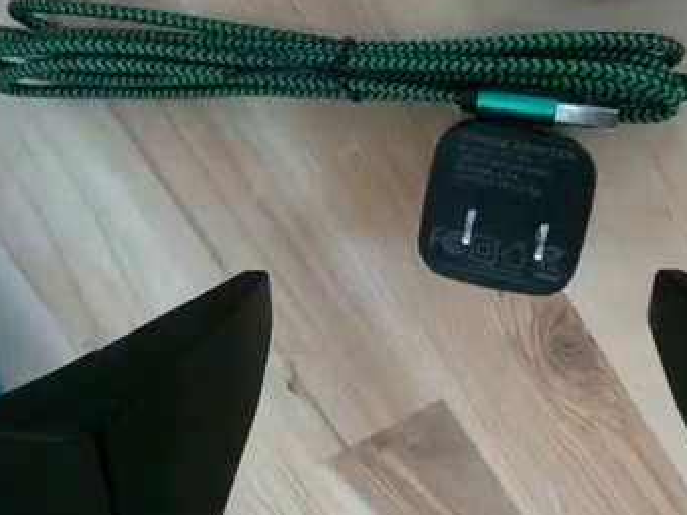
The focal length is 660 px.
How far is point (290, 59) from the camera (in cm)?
14.9
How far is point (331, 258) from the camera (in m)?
0.177
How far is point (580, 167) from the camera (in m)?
0.125
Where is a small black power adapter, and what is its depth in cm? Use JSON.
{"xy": [513, 173], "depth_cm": 12.7}
